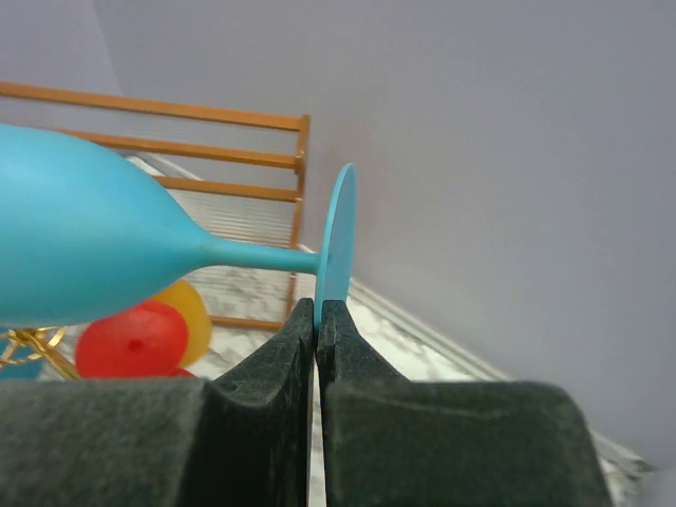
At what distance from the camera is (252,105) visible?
26.84 inches

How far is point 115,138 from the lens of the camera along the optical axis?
20.14 inches

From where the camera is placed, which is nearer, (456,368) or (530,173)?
(530,173)

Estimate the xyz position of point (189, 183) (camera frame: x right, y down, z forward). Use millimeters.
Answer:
(-244, -117, 672)

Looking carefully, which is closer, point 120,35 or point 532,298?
point 532,298

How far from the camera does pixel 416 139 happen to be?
0.540 m

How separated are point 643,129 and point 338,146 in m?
0.378

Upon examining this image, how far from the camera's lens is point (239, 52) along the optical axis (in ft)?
2.061

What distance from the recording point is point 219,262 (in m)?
0.158

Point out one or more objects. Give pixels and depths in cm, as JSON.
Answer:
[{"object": "slatted wooden shelf", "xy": [160, 107], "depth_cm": 56.9}]

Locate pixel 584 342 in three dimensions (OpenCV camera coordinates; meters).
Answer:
(0.338, 0.121, 0.570)

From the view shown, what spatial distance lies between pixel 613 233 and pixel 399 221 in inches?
11.10

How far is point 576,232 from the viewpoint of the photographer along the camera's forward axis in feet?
1.596

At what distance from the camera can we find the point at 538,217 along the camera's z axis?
19.80 inches

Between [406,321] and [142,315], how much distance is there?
1.690ft

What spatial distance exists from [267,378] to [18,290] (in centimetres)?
10.6

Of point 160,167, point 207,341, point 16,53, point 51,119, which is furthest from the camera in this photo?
point 160,167

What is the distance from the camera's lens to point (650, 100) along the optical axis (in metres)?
0.374
